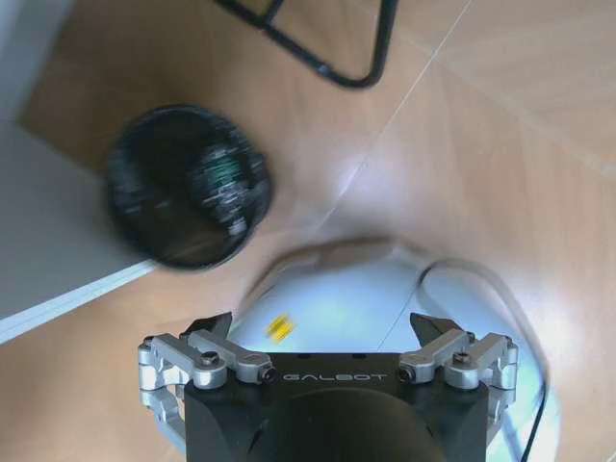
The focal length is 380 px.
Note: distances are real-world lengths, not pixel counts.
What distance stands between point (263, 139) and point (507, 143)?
0.486 m

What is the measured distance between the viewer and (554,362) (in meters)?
0.803

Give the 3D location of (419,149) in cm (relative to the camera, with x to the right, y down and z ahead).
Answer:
(23.1, -16.8, 75.0)

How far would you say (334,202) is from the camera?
2.552ft

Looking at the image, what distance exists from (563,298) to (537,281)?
6.8 cm

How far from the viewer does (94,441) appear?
901 millimetres

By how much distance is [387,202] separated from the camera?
2.526ft

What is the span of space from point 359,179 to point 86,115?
1.917 feet

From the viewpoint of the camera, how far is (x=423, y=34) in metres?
0.717

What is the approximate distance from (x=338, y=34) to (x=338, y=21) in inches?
0.91

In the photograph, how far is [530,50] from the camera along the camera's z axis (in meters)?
0.702

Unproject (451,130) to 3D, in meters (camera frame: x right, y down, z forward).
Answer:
(0.293, -0.204, 0.740)

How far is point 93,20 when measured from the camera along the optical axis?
2.456 ft

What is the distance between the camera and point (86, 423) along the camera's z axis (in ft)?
2.927
